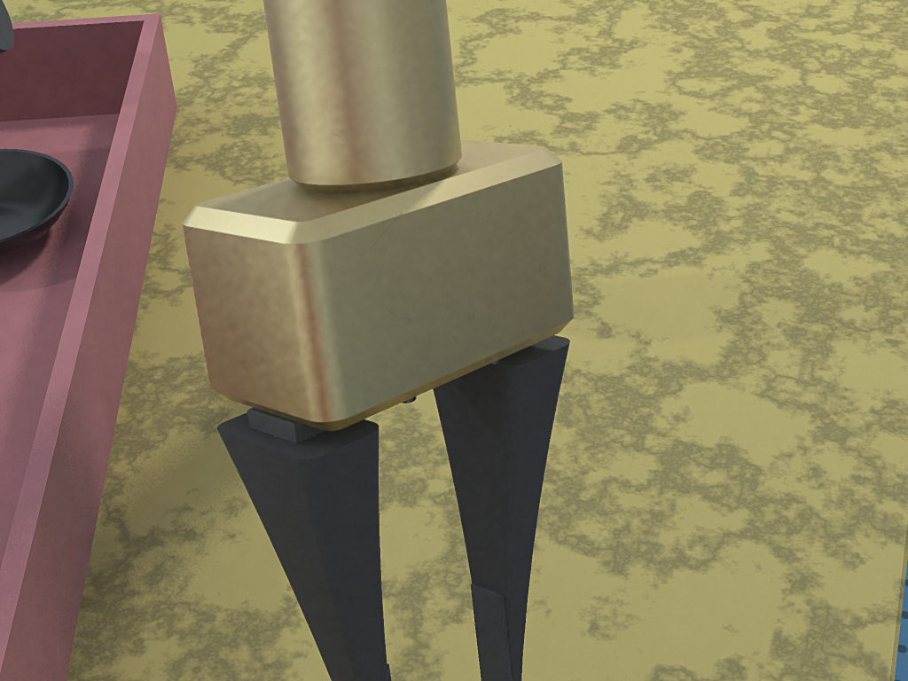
<question>For this image, determine the depth of point column 228, row 219. No need to be exact. Don't use digits.</question>
<answer>Three hundred fifty-two millimetres.</answer>
<question>Need depth of point column 146, row 30 from the camera. No need to be exact. Don't use digits.</question>
<answer>Nine hundred fifty-five millimetres.</answer>
<question>What's the length of the vector from point column 228, row 219 to point column 473, row 314? No need to be exact. Don't use digits.</question>
<answer>Seventy-one millimetres.</answer>
<question>Checking: how far is point column 488, row 483 from my camera right now? No need to be exact. Don't use digits.</question>
<answer>Four hundred twenty-four millimetres.</answer>
<question>Estimate the distance from the camera to point column 44, row 238. No need to be exact. Don't use digits.</question>
<answer>Eight hundred seventy-nine millimetres.</answer>
<question>Along the viewing direction, how far away is point column 473, row 314? No need to be exact. Don't use digits.</question>
<answer>Three hundred seventy-three millimetres.</answer>
<question>How much distance separates the camera from point column 117, row 345? No need to be exact. Don't use digits.</question>
<answer>Seven hundred fifty-five millimetres.</answer>
<question>How far do you reckon point column 488, row 483 is from point column 232, row 469? No need to be exact. Don't use digits.</question>
<answer>Three hundred seven millimetres.</answer>
